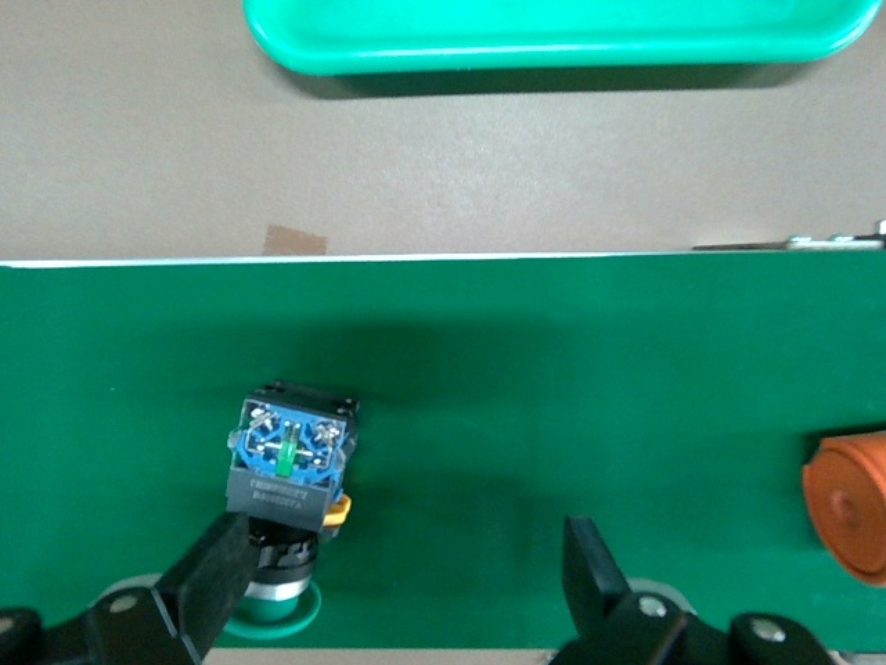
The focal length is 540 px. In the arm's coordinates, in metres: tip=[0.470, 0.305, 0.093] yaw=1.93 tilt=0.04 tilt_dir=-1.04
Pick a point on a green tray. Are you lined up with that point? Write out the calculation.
Green tray: pixel (324, 38)
Going straight down, the gripper lands at: (419, 490)
Error right in the picture ≈ -0.042 m
Error up in the picture ≈ 0.178 m
Picture right, in the arm's axes = (cos(yaw), sin(yaw)) = (cos(1.93), sin(1.93)) = (-0.352, 0.936)
Picture up, in the arm's axes = (-sin(yaw), cos(yaw)) = (-0.936, -0.352)
Move = error right * picture right + error up * picture up = -0.042 * (-0.352, 0.936) + 0.178 * (-0.936, -0.352) = (-0.152, -0.102) m
New position = tip + move = (0.470, 0.305) + (-0.152, -0.102) = (0.318, 0.203) m
Distance to move = sqrt((-0.152)^2 + (-0.102)^2) = 0.183 m
Lined up (within 0.02 m)? 0.183 >= 0.02, so no
